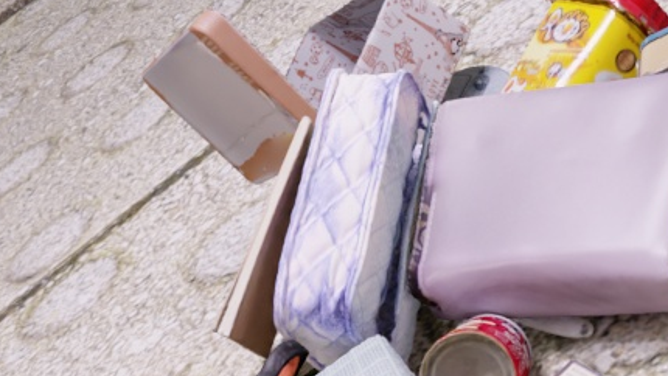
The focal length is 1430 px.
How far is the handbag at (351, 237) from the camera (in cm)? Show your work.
Edge pixels: (351, 73), (332, 363)
Actual span ≈ 19.3 cm
Span in pixels = √((351 − 332)² + (363 − 73)²) = 291 px
Depth = focal length × actual span / span in pixels = 1430 × 19.3 / 291 = 94.8 cm
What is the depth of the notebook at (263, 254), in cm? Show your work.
Edge pixels: (312, 117), (231, 341)
Actual span ≈ 16.7 cm
Span in pixels = √((312 − 231)² + (341 − 117)²) = 238 px
Depth = focal length × actual span / span in pixels = 1430 × 16.7 / 238 = 100.3 cm
